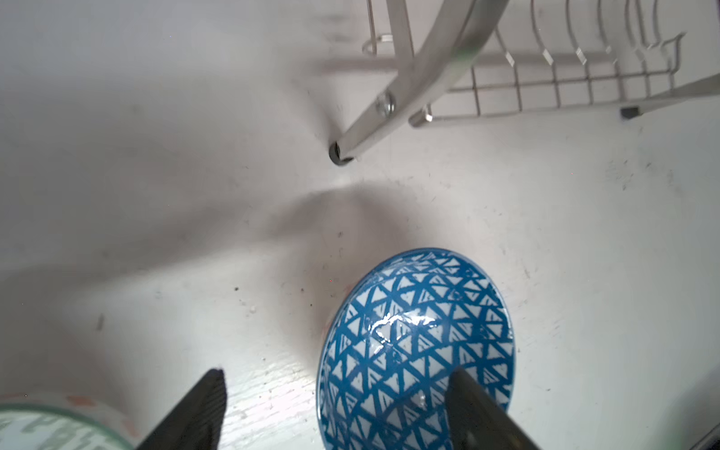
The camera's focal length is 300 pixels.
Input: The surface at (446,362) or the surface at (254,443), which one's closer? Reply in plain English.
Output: Pretty sure it's the surface at (254,443).
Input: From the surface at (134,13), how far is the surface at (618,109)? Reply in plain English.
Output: It's about 0.411 m.
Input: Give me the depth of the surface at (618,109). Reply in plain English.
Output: The depth is 0.317 m.
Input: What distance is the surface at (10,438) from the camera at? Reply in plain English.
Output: Somewhere near 0.124 m.
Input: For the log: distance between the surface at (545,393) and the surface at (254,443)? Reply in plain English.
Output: Just about 0.235 m.
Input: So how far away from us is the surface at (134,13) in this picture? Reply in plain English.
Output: Its depth is about 0.149 m.
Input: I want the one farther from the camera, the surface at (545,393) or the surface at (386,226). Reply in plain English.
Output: I think the surface at (545,393).
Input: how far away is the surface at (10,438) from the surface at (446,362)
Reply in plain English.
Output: Around 0.225 m.
